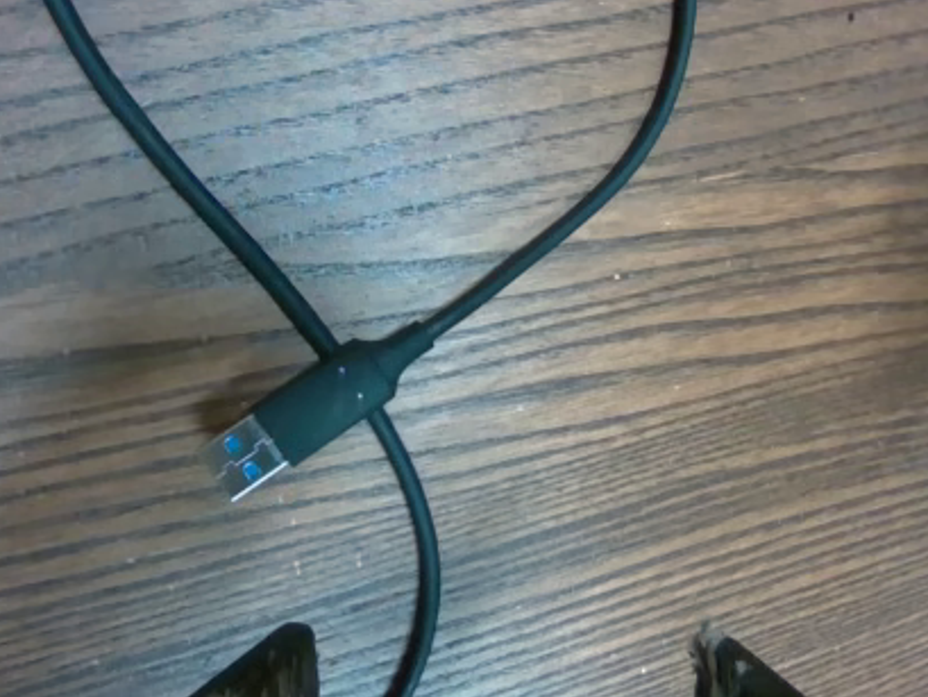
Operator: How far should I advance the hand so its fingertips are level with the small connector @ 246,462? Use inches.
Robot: 2in.
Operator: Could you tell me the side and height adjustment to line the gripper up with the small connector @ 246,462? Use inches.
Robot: Left: 2in, up: 0in.
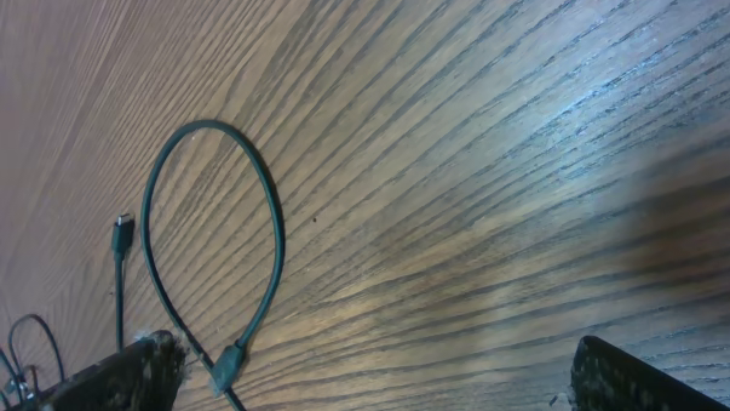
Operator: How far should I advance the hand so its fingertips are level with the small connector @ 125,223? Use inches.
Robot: 7in.
